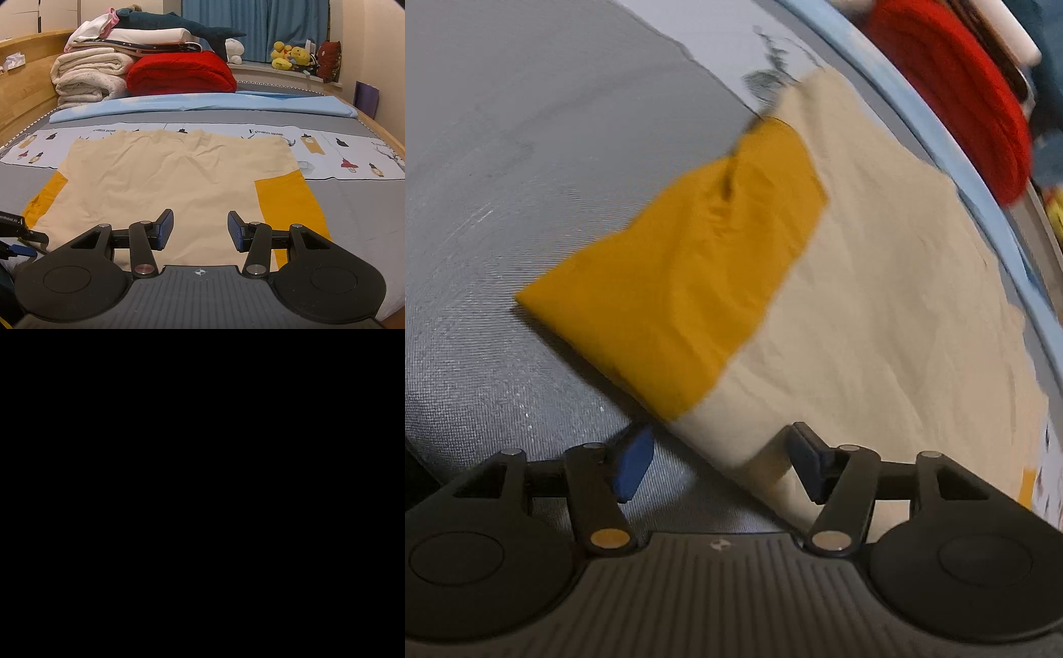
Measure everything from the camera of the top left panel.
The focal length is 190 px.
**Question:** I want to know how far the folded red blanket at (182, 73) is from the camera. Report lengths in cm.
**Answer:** Approximately 83.2 cm

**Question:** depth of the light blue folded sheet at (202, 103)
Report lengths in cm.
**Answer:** Approximately 82.6 cm

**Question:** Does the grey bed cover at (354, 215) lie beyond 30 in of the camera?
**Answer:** No

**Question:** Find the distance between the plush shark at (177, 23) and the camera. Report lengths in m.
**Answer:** Approximately 0.851 m

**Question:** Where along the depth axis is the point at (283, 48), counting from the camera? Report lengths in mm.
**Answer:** Approximately 1232 mm

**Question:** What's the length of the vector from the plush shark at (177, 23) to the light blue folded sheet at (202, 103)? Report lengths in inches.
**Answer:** Approximately 22.7 in

